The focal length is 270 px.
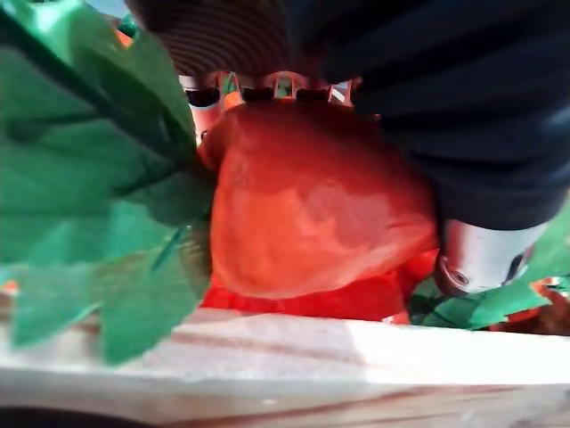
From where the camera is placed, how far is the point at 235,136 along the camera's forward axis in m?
0.078

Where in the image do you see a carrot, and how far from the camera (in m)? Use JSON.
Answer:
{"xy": [312, 214], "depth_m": 0.076}

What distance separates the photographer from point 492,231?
0.065 metres

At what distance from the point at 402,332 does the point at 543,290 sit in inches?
4.12

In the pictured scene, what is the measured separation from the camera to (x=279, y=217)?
0.247 ft

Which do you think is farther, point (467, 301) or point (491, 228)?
point (467, 301)

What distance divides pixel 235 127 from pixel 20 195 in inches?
2.03

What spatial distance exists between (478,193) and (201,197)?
0.227 ft

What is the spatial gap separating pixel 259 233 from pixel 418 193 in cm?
4.7

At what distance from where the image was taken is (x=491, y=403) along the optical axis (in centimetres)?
6.1

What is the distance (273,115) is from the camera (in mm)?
82

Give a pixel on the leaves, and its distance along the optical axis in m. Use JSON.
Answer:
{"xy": [80, 169], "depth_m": 0.049}

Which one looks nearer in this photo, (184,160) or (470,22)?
(470,22)

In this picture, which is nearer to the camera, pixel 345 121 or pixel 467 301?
pixel 345 121

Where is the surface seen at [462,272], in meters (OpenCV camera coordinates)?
(0.052, 0.015, 0.082)

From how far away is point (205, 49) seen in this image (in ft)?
0.224

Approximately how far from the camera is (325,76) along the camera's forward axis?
67 mm

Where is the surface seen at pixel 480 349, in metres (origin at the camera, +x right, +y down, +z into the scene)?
(0.043, 0.029, 0.061)

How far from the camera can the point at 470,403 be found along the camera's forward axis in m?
0.061
